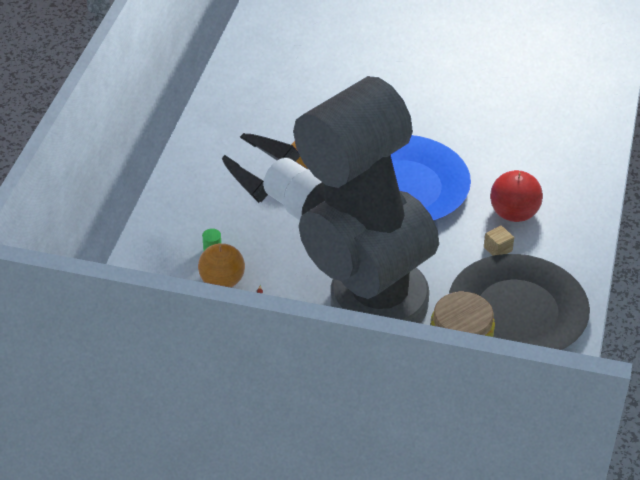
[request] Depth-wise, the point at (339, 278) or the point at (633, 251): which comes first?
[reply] the point at (339, 278)
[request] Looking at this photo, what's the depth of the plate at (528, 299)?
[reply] roughly 2.08 m
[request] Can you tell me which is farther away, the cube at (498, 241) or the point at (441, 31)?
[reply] the point at (441, 31)
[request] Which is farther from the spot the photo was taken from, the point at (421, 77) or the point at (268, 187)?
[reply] the point at (421, 77)
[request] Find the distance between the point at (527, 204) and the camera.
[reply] roughly 2.15 m
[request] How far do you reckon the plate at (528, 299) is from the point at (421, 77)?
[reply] roughly 0.54 m
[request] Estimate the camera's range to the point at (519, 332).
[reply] roughly 2.03 m
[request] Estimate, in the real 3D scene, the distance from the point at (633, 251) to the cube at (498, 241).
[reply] roughly 1.21 m
